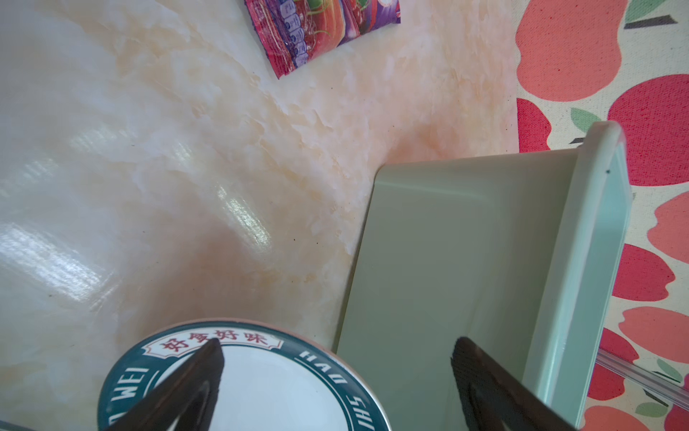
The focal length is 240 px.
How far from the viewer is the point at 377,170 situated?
297 mm

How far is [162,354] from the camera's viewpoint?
0.125m

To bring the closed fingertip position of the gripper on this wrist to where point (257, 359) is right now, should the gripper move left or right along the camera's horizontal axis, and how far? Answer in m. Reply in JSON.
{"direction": "left", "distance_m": 0.045}

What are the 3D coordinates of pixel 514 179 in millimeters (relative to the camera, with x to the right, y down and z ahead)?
(127, -22, 173)

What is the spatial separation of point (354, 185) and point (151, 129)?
0.617ft

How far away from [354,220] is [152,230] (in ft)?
0.634

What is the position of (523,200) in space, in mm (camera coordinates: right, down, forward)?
(128, -7, 167)

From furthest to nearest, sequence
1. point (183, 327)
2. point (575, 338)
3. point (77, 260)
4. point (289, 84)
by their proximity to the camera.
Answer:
point (575, 338)
point (289, 84)
point (77, 260)
point (183, 327)

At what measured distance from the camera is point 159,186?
0.176 m

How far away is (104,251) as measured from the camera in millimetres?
164

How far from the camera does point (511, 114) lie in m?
0.467

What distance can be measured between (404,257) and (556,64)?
1.452 feet

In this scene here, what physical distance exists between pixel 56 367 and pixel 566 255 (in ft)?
1.071

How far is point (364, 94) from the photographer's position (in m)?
0.262

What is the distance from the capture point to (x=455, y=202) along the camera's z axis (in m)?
0.207

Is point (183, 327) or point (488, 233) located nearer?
point (183, 327)

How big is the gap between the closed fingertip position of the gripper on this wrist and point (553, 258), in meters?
0.135

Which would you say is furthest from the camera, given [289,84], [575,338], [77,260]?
[575,338]

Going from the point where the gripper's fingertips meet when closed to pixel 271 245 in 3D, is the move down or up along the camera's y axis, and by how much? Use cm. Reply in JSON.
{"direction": "up", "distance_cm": 2.0}

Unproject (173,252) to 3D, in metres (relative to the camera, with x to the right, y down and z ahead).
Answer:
(-0.129, 0.030, 0.187)

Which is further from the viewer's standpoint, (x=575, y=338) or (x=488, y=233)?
(x=575, y=338)

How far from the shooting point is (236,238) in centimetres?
21.4

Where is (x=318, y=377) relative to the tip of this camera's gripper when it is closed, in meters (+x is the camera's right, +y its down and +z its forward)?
(-0.011, 0.038, 0.044)

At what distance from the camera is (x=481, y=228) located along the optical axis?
187 millimetres

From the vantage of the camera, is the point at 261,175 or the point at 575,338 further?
the point at 575,338

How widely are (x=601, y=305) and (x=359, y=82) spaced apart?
335 millimetres

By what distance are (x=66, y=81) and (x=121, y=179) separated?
0.057m
